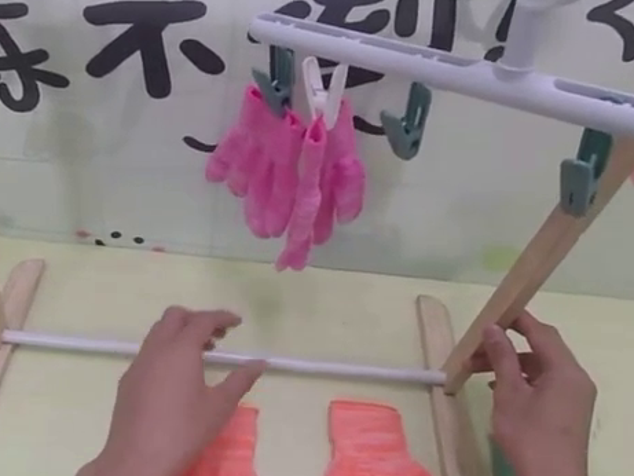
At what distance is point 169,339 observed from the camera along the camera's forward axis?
468 mm

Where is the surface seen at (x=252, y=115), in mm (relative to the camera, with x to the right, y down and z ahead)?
(-53, -110, 529)

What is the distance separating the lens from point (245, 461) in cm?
55.6

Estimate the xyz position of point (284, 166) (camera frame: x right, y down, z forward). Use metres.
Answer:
(-0.027, -0.063, 0.525)

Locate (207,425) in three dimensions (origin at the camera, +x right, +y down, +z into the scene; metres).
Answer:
(-0.073, 0.137, 0.433)

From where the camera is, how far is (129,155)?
0.595m

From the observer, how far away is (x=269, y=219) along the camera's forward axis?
575 millimetres

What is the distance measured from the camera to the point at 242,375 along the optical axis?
0.480 m

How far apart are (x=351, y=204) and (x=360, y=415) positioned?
21.3cm

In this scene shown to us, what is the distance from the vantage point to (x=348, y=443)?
58.7cm

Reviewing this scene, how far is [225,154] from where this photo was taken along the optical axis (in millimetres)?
588

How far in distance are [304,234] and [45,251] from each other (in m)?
0.325

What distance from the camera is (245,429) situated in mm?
579

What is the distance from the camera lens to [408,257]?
2.456ft
